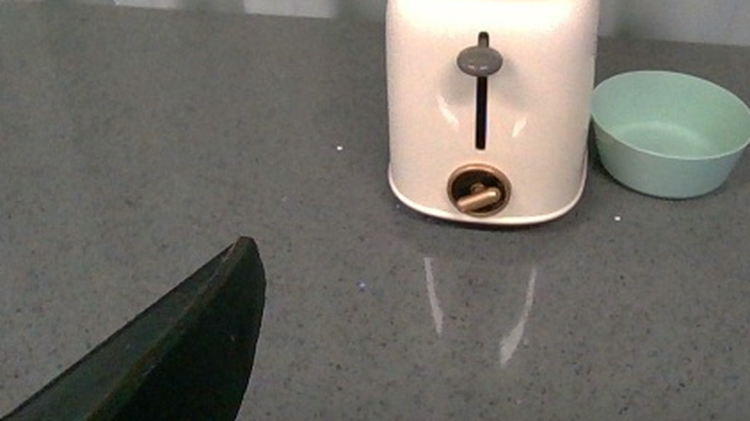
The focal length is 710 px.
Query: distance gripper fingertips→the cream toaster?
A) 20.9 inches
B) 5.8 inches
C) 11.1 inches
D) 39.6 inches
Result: C
